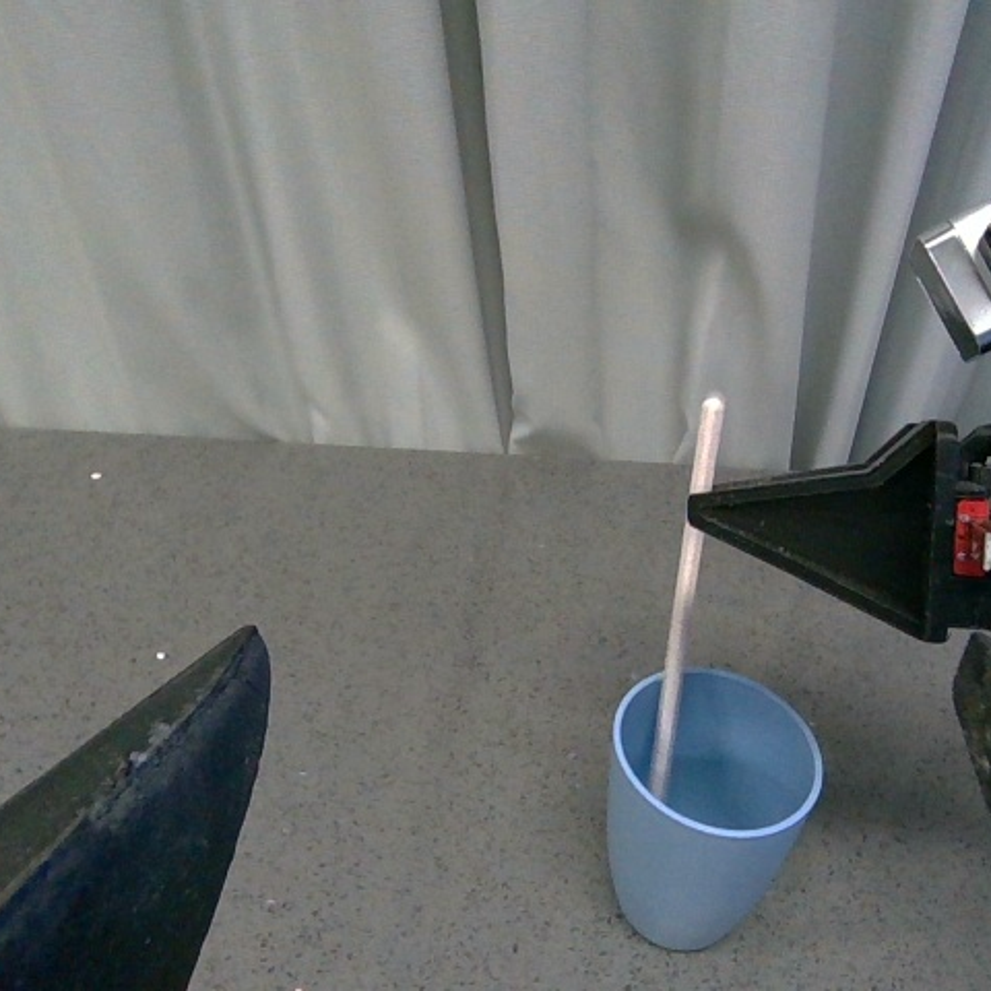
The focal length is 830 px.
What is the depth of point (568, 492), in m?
0.661
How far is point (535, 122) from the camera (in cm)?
52.8
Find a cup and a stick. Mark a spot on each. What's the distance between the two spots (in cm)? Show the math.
Cup: pixel (707, 837), depth: about 28.4 cm
Stick: pixel (682, 618), depth: about 30.9 cm
Gap across the image: about 7.2 cm
Depth gap = 30.9 - 28.4 = 2.5 cm
Total distance = sqrt(gap across the image^2 + depth gap^2) = sqrt(7.2^2 + 2.5^2) = 7.6 cm
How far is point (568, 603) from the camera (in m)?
0.542
